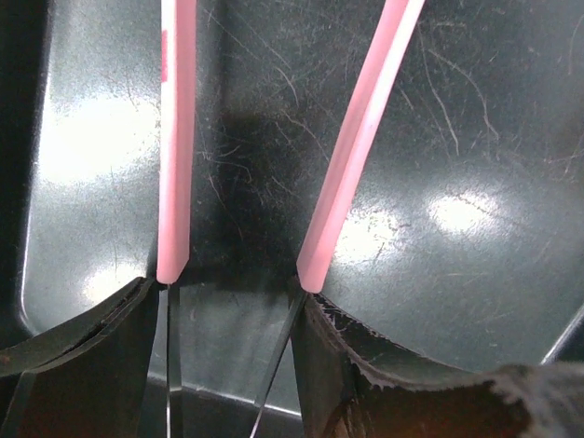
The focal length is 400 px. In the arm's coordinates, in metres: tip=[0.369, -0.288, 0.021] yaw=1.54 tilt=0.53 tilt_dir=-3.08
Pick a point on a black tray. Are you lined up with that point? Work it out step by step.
Black tray: pixel (482, 267)
Going straight down, the gripper lands at: (222, 280)
Offset right in the image ≈ 0.096 m
Offset up in the image ≈ 0.008 m
Image right, in the arm's axes = (cos(yaw), sin(yaw)) = (cos(1.54), sin(1.54)) = (0.031, 1.000)
Image up, in the arm's axes = (-sin(yaw), cos(yaw)) = (-1.000, 0.031)
Move = offset right × image right + offset up × image up = 0.096 × (0.031, 1.000) + 0.008 × (-1.000, 0.031) = (-0.005, 0.096) m
Goal = tip + move = (0.369, -0.288) + (-0.005, 0.096) = (0.364, -0.192) m
Distance to move = √((-0.005)² + 0.096²) = 0.096 m
Lined up (within 0.02 m)? 0.096 ≥ 0.02, so no
